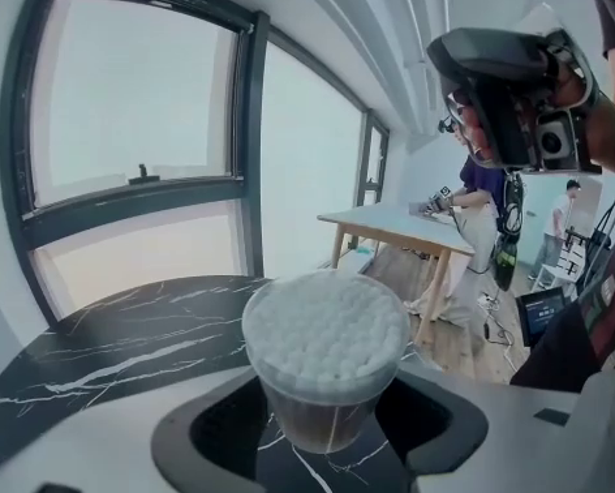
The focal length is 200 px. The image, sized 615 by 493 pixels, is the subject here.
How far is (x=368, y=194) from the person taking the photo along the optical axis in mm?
2708

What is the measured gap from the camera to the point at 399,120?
2149 millimetres

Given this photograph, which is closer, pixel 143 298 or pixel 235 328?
pixel 235 328

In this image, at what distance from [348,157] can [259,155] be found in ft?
4.255

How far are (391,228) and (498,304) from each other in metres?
1.771

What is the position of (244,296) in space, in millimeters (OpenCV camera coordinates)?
(-130, 101, 385)

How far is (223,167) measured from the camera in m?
0.878

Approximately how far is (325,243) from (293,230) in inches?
20.95

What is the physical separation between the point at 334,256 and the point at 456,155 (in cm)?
336.7

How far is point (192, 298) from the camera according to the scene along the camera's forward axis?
36.9 centimetres

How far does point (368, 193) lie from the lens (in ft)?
8.838

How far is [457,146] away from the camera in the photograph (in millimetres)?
2752

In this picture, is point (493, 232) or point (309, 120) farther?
point (309, 120)

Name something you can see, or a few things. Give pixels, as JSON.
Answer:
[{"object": "black marble table", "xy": [134, 328]}, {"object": "cotton swab container", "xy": [326, 342]}]

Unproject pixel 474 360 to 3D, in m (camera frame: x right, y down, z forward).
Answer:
(1.105, 0.729, 0.908)

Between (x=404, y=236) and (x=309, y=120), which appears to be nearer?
(x=404, y=236)

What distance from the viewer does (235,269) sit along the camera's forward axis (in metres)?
1.062

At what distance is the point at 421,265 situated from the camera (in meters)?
2.344
